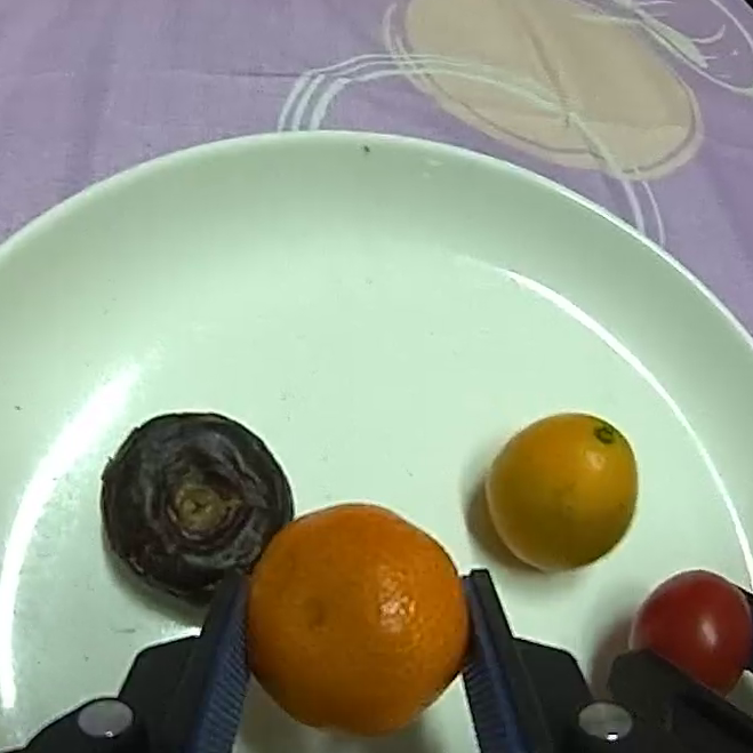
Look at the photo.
Turn this picture upside down. Is the dark purple fruit near (195, 495) then on the left or right of the small yellow round fruit near (565, 480)?
Right
To slide the dark purple fruit near (195, 495) away from the centre of the photo, which side of it should I push, right or left?
Right
Sweeping a vertical line from the image's left edge toward its right, would it reach the red cherry tomato near (697, 619) before the small yellow round fruit near (565, 480)?
No
If this picture were rotated 90 degrees counterclockwise, which of the small yellow round fruit near (565, 480) or the red cherry tomato near (697, 619) would be further left?
The small yellow round fruit
